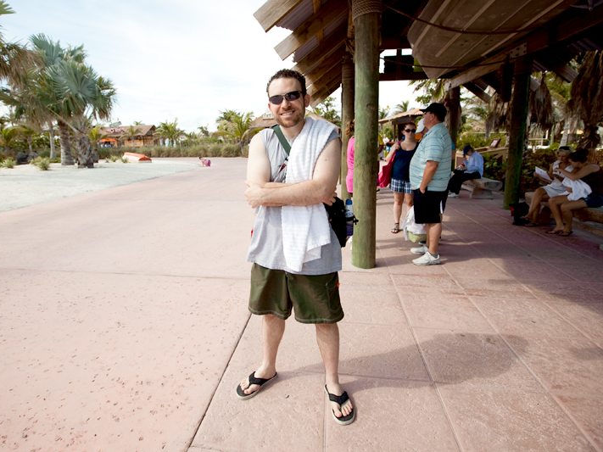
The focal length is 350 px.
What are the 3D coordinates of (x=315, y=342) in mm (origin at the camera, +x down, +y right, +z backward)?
(838, 99, -2546)

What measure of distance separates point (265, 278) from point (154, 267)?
2.64 meters

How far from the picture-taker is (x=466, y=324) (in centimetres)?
277

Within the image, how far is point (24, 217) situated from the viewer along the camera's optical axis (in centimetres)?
672

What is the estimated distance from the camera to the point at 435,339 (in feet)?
8.44

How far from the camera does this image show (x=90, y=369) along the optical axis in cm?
226

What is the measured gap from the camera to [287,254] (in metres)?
1.73

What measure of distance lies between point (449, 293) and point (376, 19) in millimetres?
2760

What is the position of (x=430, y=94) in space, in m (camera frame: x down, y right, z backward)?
(-9.90, 9.71, -26.47)

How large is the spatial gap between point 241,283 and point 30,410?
1.92 m

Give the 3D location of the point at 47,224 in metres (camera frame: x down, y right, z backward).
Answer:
(-0.03, -4.40, -6.17)

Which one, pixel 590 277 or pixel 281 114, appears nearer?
pixel 281 114

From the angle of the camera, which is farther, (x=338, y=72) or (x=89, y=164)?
(x=89, y=164)

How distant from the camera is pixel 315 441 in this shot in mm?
1718

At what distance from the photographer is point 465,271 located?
3896 millimetres

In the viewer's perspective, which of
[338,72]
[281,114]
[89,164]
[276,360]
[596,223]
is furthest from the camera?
[89,164]

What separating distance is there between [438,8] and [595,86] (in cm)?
1181

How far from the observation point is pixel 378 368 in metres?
2.26

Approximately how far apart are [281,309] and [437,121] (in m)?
2.96

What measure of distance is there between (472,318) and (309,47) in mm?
5600

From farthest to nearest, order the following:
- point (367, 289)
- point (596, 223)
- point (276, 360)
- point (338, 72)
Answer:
point (338, 72) > point (596, 223) > point (367, 289) > point (276, 360)

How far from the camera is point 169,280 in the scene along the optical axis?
145 inches

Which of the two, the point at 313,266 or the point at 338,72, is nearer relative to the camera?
the point at 313,266
